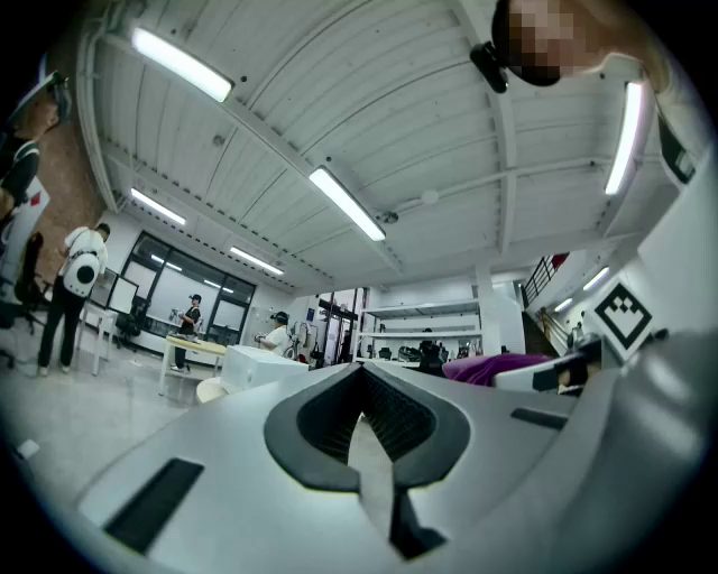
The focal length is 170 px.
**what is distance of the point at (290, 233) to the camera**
about 9.5 feet

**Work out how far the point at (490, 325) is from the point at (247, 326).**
about 17.7 feet

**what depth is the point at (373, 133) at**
about 4.3 feet

